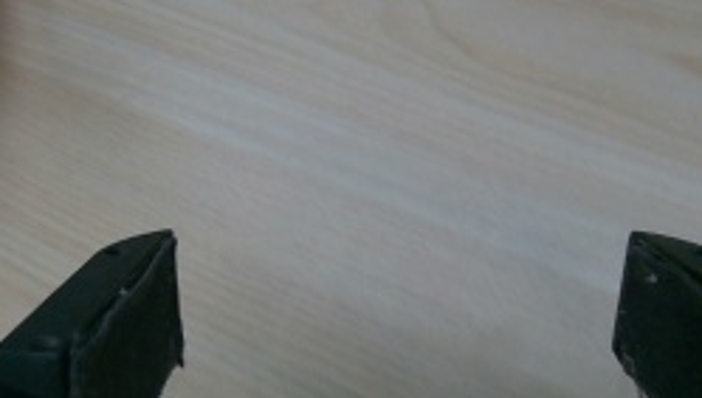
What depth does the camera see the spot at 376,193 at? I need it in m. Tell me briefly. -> The range from the camera to the spot at 376,193 is 0.153 m.
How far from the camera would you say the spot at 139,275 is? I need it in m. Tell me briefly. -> Along the camera's viewing axis, the spot at 139,275 is 0.081 m out.
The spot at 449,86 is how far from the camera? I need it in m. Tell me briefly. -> The distance from the camera to the spot at 449,86 is 0.167 m.
